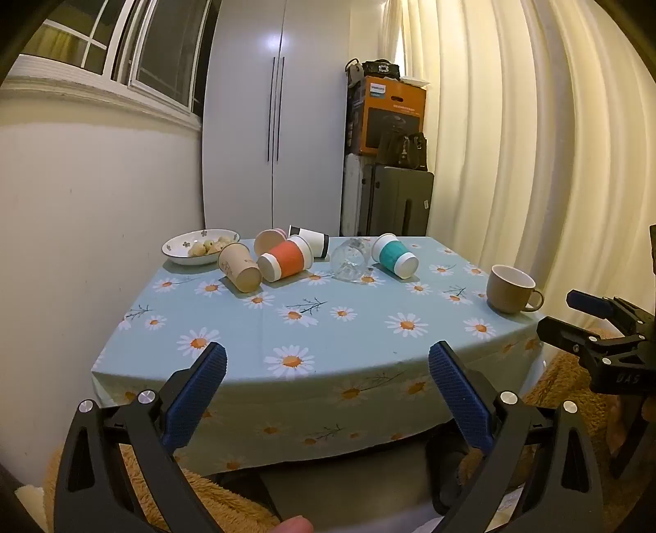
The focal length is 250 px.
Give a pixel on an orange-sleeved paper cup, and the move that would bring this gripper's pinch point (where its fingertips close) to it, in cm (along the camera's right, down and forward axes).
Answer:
(285, 260), offset (-8.2, -6.1, 33.6)

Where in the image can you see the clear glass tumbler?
[350, 258]

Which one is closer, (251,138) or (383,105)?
(383,105)

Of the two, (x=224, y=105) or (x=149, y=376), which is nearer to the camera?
(x=149, y=376)

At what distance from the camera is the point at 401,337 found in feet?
1.14

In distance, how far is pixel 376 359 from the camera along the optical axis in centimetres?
30.7

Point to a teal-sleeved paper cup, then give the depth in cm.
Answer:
(394, 256), 51.3 cm

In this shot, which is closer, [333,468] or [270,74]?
[333,468]

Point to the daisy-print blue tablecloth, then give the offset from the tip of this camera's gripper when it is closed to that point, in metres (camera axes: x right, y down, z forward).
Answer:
(328, 327), offset (-0.002, 0.043, 0.235)

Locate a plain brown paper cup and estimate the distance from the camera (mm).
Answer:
(239, 267), 420 mm

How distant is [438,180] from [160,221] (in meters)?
1.54

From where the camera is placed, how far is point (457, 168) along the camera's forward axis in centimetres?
122.5

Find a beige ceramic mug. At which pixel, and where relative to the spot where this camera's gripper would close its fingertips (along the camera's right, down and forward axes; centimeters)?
[511,289], offset (32.7, -0.8, 24.2)

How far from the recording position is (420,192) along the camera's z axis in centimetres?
139.0

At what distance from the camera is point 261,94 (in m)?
1.37

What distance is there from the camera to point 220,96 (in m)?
1.30

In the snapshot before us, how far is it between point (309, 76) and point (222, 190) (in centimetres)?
103.5

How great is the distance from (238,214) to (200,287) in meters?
1.41

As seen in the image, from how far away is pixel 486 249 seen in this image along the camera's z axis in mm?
1077

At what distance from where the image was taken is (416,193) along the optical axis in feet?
4.55

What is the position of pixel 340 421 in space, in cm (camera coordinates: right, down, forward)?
(1.6, 21.8, 33.1)

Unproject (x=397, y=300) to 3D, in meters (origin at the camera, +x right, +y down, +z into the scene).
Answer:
(0.120, 0.047, 0.443)

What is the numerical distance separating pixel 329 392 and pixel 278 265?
0.820 feet
